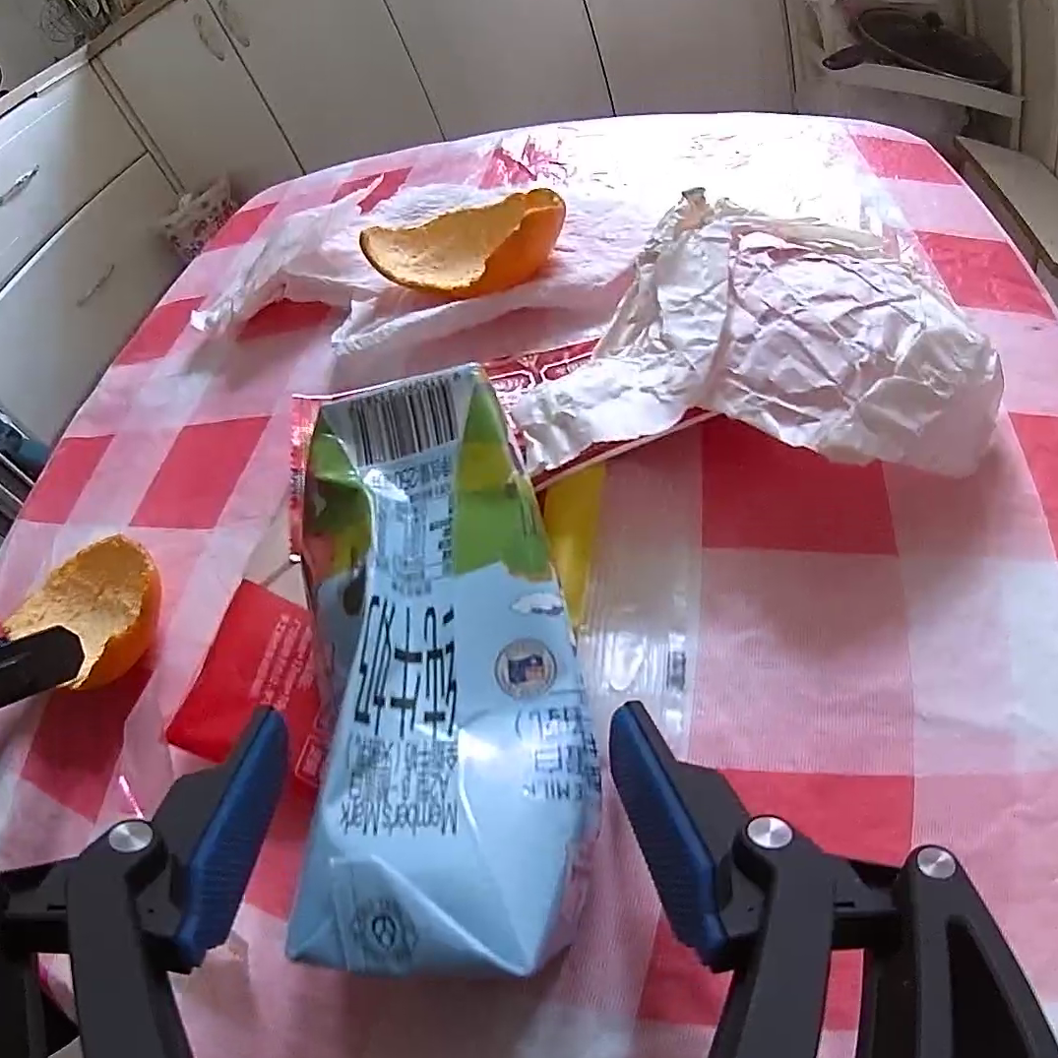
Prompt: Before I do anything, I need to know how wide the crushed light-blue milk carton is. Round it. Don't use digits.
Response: five centimetres

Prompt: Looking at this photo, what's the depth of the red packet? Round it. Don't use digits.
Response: sixteen centimetres

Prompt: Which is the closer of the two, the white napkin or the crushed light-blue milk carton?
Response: the crushed light-blue milk carton

